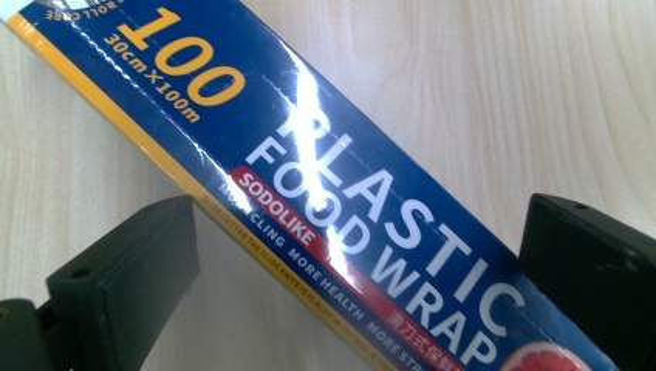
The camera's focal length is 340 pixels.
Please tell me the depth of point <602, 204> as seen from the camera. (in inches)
6.1
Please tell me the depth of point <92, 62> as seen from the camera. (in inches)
3.5
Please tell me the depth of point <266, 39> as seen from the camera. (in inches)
3.8
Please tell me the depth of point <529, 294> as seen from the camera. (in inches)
3.6
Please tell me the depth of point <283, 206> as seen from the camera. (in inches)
3.5
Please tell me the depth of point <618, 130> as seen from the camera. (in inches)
6.4
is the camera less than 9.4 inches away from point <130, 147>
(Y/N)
Y
